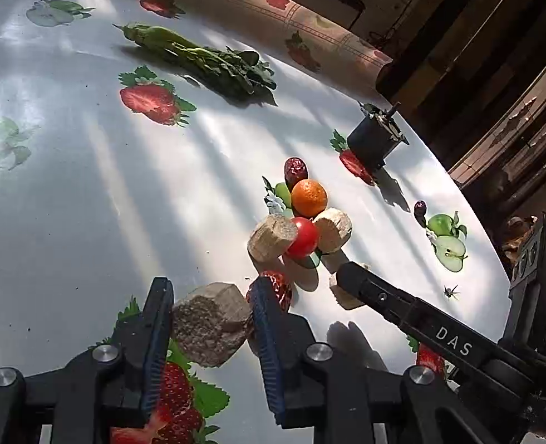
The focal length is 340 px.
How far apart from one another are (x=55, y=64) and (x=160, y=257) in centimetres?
21.4

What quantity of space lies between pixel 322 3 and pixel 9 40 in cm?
123.2

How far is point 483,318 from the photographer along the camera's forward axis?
1.298 feet

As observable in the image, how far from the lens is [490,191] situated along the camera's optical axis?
9.976ft

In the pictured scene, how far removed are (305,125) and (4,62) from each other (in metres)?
0.348

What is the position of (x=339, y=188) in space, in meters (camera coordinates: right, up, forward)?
(0.075, 0.037, 0.374)

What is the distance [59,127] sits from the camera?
211 mm

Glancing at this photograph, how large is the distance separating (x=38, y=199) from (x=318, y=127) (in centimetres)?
34.7

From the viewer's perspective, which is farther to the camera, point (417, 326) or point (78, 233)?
point (78, 233)

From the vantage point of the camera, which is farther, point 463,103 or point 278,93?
point 463,103

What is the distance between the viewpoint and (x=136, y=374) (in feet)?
0.237

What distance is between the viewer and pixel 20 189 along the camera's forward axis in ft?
0.557

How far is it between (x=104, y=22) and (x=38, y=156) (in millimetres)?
245

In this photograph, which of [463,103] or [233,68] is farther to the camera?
[463,103]

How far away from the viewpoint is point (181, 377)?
6.71 inches

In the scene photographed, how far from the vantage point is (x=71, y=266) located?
0.168 m

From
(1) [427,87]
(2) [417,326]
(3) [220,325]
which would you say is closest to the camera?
(3) [220,325]

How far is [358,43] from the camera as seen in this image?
1.979 ft

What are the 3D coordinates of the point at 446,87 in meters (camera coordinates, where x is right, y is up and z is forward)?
(0.741, 0.526, 1.212)

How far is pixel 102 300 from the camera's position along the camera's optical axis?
6.62 inches

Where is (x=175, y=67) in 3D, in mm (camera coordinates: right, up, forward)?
(-105, 173, 342)

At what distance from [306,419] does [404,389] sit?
0.024 meters

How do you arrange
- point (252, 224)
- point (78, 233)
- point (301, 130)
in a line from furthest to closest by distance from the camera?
point (301, 130) > point (252, 224) > point (78, 233)
